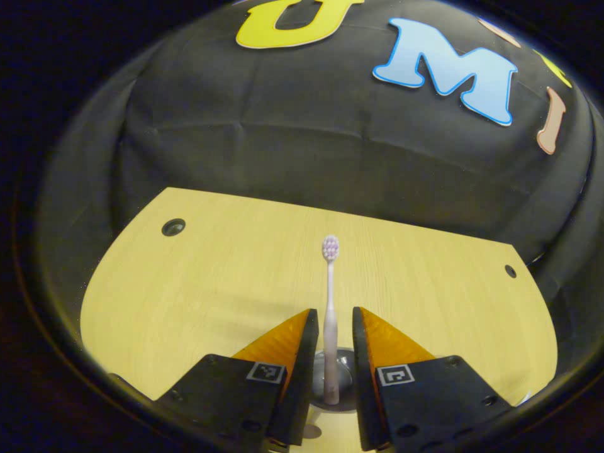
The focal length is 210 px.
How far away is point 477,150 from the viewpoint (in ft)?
1.066

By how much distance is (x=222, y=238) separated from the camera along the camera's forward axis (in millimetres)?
376

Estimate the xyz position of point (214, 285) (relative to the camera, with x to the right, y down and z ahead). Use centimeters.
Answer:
(-14.2, 10.5, 28.8)

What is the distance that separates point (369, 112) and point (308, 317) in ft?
1.398

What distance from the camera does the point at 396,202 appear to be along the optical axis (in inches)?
18.10

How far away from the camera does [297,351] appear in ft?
0.291

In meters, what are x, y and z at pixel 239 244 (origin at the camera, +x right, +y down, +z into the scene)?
(-0.119, 0.037, 0.367)

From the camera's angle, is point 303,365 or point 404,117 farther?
point 404,117

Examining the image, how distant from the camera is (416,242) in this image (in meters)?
0.415

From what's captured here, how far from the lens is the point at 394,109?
325 millimetres

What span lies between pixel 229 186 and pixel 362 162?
352 mm

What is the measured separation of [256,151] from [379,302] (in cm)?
44.9

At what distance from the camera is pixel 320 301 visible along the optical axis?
287mm

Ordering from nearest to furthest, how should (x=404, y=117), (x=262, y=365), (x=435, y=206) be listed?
(x=262, y=365) → (x=404, y=117) → (x=435, y=206)

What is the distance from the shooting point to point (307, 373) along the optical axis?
71 mm

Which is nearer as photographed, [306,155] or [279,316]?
[279,316]

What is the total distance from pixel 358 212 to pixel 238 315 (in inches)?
15.27
